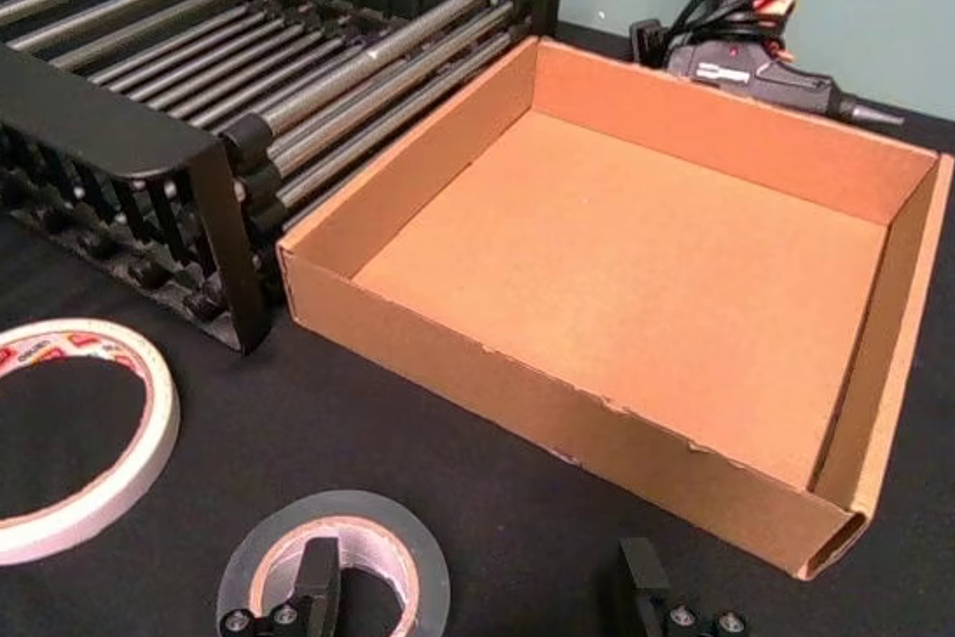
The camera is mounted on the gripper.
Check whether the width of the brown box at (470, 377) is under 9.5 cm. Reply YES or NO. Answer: NO
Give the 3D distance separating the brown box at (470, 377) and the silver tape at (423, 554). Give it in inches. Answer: approximately 2.4 in
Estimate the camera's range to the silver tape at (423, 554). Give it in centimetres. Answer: approximately 19.5 cm
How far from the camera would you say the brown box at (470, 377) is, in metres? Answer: approximately 0.230 m
